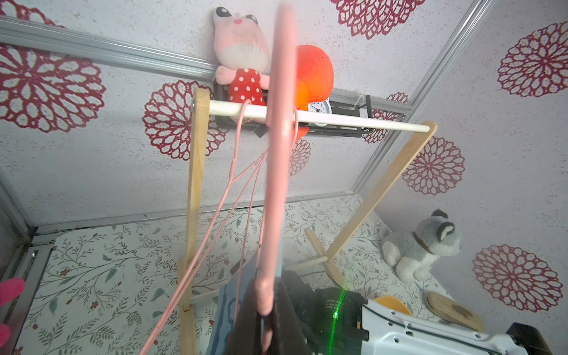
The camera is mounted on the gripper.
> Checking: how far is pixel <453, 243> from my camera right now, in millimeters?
584 millimeters
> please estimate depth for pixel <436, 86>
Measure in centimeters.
72.2 centimeters
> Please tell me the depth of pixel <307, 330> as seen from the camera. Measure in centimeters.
28.2 centimeters
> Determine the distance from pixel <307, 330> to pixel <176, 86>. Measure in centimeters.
48.9 centimeters
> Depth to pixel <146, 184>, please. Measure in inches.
21.4 inches
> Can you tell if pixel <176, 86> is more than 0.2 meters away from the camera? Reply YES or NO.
YES
